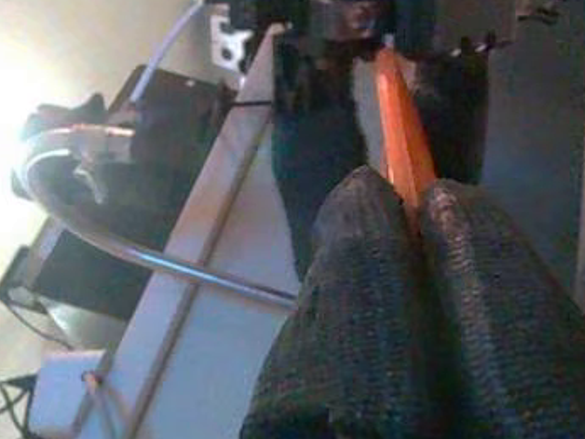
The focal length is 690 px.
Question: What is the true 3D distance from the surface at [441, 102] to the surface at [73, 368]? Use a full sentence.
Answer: Between the surface at [441, 102] and the surface at [73, 368], the distance is 0.500 meters.

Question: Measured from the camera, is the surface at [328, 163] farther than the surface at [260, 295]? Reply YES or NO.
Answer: NO

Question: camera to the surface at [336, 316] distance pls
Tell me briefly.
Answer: The depth of the surface at [336, 316] is 0.066 meters.

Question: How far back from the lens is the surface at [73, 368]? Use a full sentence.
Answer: From where the picture was taken, the surface at [73, 368] is about 0.602 meters away.

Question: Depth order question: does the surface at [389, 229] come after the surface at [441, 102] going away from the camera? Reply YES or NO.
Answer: NO

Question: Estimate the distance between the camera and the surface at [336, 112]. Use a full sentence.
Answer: In this image, the depth of the surface at [336, 112] is roughly 0.165 meters.

